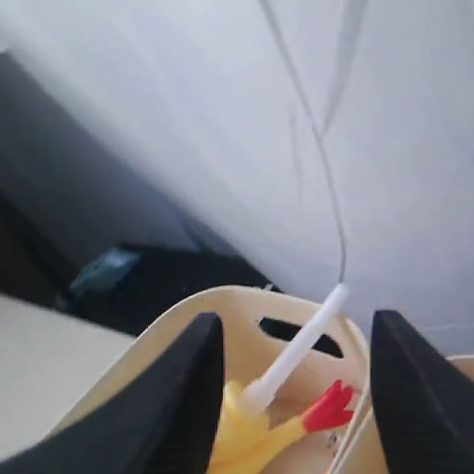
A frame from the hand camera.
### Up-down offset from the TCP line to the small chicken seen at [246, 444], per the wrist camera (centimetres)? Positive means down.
15.5

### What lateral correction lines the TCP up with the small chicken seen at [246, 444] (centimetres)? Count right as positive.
-2.8

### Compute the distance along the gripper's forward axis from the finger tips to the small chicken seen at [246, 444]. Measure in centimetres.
12.3

